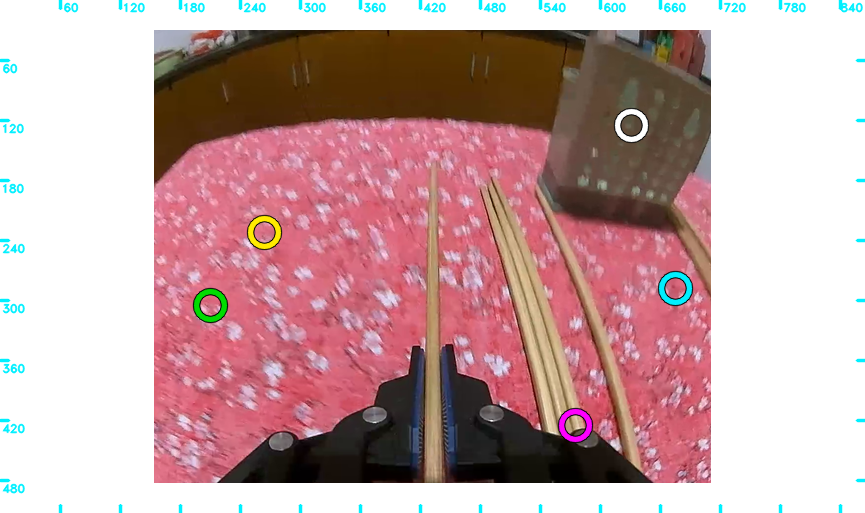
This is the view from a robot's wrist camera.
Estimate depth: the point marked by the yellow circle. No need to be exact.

~201 mm.

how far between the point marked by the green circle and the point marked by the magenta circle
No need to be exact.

~215 mm.

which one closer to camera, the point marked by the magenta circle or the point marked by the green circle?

The point marked by the magenta circle.

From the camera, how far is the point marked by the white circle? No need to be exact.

~168 mm.

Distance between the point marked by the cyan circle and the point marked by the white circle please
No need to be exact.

~126 mm.

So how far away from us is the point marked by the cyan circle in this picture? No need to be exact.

~178 mm.

